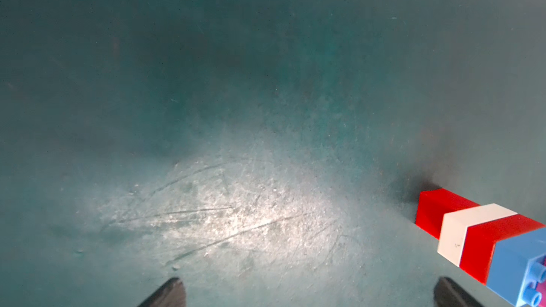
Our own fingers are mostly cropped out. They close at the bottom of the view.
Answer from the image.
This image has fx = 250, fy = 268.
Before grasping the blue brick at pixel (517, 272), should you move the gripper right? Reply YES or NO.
YES
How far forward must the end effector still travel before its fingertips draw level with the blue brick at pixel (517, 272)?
4.6cm
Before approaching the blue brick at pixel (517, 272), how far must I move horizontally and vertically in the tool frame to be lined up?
right by 12.8cm, down by 4.2cm
